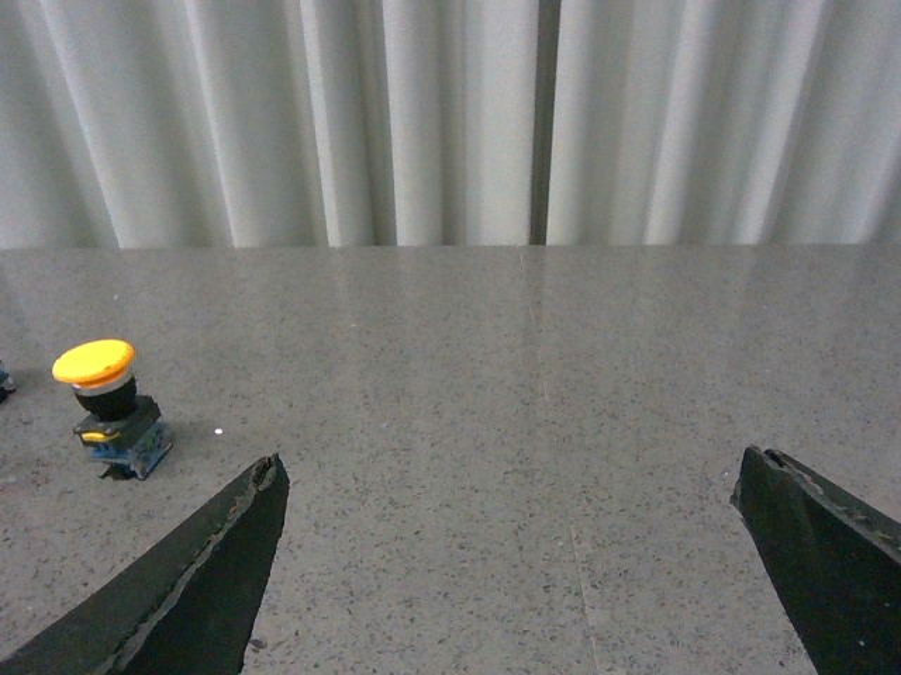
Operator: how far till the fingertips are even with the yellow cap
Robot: ~17.4 cm
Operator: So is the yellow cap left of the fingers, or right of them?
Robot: left
